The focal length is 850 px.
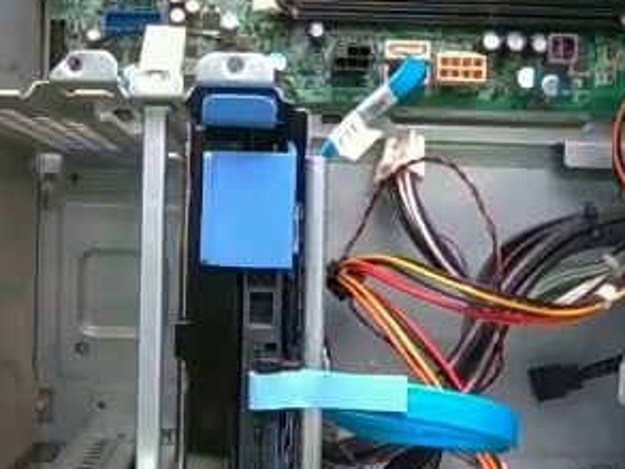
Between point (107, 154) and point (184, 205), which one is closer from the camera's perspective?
point (184, 205)

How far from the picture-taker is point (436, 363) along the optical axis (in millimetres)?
280

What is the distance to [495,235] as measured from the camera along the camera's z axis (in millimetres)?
352

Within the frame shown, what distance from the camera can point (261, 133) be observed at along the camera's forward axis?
0.197 metres

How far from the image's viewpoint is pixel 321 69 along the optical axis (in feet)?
1.097

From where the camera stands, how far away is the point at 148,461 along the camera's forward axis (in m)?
0.193

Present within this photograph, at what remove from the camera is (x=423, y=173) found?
0.332 meters

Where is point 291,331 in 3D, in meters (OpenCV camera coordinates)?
(-0.005, 0.023, 0.200)

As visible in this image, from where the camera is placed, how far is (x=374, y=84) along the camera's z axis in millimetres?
337

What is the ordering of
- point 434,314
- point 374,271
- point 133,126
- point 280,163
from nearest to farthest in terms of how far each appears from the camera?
point 280,163, point 133,126, point 374,271, point 434,314

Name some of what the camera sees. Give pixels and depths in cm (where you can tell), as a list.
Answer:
- blue flat cable (397,410)
- disk (248,372): 19.5 cm

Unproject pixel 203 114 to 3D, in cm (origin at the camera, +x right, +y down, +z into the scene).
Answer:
(-2.4, -2.7, 18.6)

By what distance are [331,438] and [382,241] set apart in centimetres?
8.9

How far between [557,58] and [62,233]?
0.681ft

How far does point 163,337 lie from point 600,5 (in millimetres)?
231

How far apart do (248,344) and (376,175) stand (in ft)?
0.515

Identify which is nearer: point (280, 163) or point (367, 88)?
point (280, 163)

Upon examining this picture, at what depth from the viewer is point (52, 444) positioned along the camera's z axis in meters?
0.337
